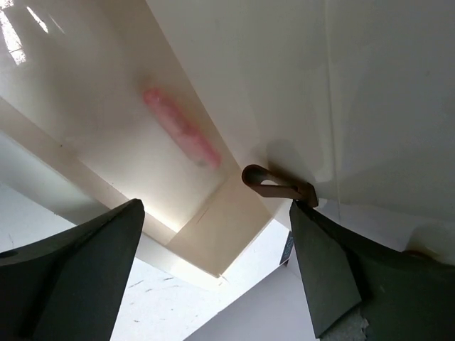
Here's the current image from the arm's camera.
What is the fingertip distance to the pink stick at (181, 134)? Report lengths in mm. The gap between the jaw tips and the pink stick at (181, 134) is about 103 millimetres.
